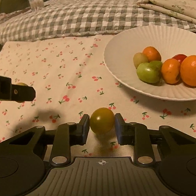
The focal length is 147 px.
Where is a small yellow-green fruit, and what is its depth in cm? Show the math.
Location: (101, 120)
Edge pixels: (102, 107), (102, 134)
Apparent span = 134 - 107 = 27 px
Physical span ≈ 2.6 cm
Depth = focal length · physical span / apparent span = 147 · 2.6 / 27 = 14.2 cm
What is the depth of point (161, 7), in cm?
34.4
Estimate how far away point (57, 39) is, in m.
0.406
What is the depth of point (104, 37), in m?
0.360
